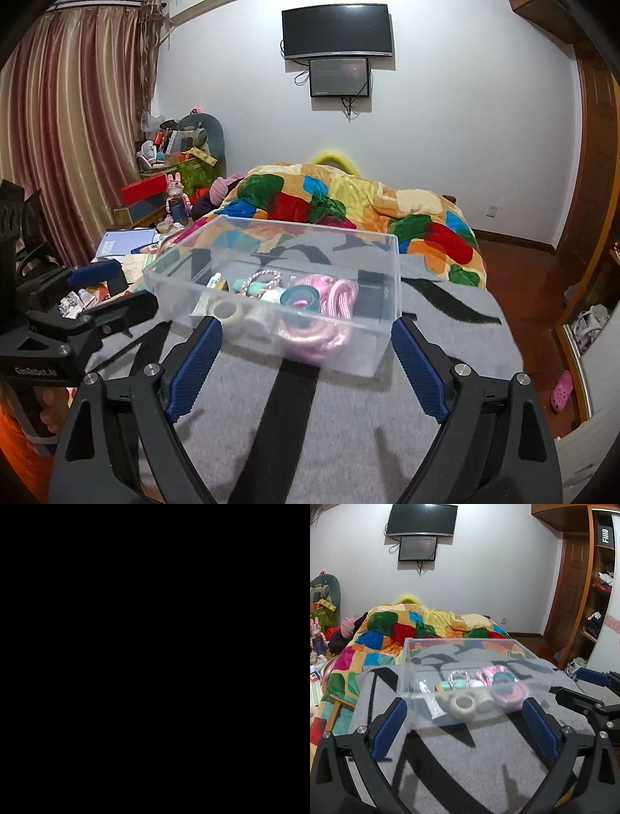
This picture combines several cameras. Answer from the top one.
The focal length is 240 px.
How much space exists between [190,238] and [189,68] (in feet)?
6.924

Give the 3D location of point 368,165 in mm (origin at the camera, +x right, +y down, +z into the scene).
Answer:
(460, -665, 1585)

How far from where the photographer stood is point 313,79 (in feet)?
4.139

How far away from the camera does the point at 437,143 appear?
4.382 feet

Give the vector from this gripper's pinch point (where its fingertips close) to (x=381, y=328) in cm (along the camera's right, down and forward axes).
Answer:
(5.4, 1.4, 3.2)

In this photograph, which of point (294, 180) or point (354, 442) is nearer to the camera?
point (354, 442)

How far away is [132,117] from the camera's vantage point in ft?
4.397

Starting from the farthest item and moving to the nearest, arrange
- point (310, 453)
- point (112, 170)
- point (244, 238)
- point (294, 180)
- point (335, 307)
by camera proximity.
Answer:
point (112, 170) > point (294, 180) > point (244, 238) > point (335, 307) > point (310, 453)

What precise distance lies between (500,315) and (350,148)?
1.571 metres

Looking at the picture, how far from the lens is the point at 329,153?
160.0 cm

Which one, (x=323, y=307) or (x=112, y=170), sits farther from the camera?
(x=112, y=170)

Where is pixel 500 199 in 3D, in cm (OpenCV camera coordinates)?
(154.1, -45.9, 136.1)

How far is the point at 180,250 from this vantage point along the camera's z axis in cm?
26.5

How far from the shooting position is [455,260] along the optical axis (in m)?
0.543

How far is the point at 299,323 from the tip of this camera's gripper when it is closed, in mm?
53

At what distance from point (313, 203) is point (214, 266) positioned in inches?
20.54

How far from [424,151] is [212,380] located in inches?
68.78

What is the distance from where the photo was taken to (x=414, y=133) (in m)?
1.356

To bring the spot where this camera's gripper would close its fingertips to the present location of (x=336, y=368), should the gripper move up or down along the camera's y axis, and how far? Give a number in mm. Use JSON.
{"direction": "down", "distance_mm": 64}

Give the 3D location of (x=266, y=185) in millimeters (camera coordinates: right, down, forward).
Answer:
(-125, -237, 764)

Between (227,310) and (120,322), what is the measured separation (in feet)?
0.361

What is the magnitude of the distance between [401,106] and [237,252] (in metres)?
1.547

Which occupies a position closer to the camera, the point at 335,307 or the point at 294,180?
the point at 335,307

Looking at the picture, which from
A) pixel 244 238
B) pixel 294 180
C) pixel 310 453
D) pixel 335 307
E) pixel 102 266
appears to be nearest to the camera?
pixel 310 453

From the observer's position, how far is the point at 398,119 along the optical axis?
4.360 ft

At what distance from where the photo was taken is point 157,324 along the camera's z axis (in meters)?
0.247

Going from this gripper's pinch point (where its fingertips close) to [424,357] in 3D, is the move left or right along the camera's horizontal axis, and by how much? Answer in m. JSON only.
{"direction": "right", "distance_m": 0.045}
